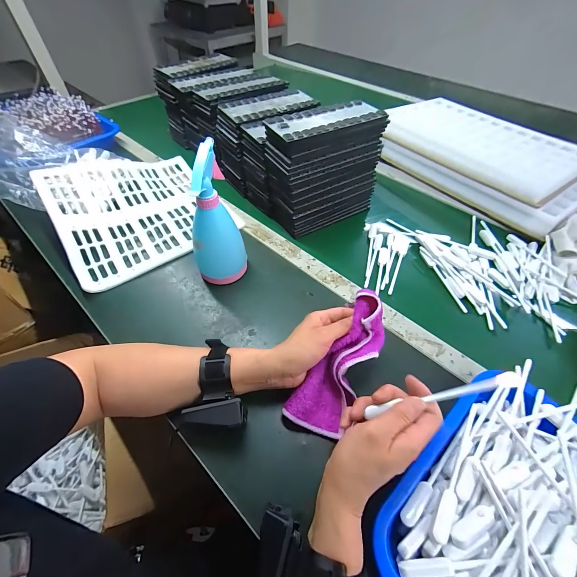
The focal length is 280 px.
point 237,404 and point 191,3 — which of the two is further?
point 191,3

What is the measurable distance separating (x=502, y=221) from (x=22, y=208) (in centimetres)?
96.4

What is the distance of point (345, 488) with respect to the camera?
0.790 feet

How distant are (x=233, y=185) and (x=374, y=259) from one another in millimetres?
365

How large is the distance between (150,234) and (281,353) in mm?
381

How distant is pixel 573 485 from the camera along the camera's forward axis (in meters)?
0.271

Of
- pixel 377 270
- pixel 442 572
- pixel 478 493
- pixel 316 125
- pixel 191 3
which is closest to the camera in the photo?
pixel 442 572

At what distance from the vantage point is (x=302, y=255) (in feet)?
1.728

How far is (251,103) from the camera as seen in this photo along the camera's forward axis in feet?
1.860

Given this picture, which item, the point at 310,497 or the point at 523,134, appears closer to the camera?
the point at 310,497

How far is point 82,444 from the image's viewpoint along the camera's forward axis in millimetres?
601

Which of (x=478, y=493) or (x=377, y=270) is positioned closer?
(x=478, y=493)

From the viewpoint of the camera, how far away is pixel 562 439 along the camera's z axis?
0.294 metres

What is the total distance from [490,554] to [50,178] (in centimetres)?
82.2

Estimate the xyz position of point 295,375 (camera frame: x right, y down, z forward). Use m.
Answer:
(0.008, 0.105, 0.338)

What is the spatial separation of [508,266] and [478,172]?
0.229 meters

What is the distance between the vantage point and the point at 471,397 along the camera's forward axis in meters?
0.327

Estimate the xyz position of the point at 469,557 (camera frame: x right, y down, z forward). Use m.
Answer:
(0.157, 0.233, 0.244)

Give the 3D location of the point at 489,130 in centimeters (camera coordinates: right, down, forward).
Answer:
(49.8, -39.1, 69.8)

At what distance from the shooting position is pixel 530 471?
0.915 feet

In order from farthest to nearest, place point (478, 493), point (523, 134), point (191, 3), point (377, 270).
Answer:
point (191, 3)
point (523, 134)
point (377, 270)
point (478, 493)

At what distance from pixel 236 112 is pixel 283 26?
193.5 cm

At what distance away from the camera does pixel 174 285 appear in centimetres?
47.6
